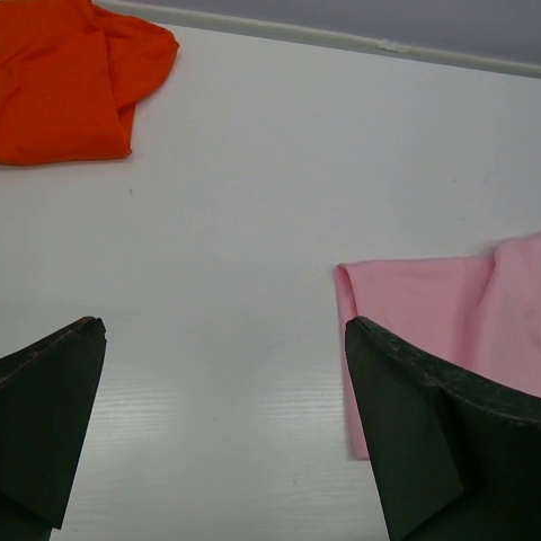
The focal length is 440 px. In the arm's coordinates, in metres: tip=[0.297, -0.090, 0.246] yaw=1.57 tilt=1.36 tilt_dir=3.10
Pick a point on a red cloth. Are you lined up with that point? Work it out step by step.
Red cloth: at (20, 81)
Going straight down, the gripper lands at: (186, 424)
Error right in the picture ≈ -0.177 m
Error up in the picture ≈ 0.307 m
Picture right, in the arm's axes = (cos(yaw), sin(yaw)) = (cos(1.57), sin(1.57)) = (0.001, 1.000)
Picture up, in the arm's axes = (-sin(yaw), cos(yaw)) = (-1.000, 0.001)
Move = error right * picture right + error up * picture up = -0.177 * (0.001, 1.000) + 0.307 * (-1.000, 0.001) = (-0.307, -0.177) m
Target = tip + move = (0.297, -0.090) + (-0.307, -0.177) = (-0.010, -0.267) m
Length of the move = sqrt((-0.307)^2 + (-0.177)^2) = 0.354 m
Lined up (within 0.02 m)? 0.354 >= 0.02, so no
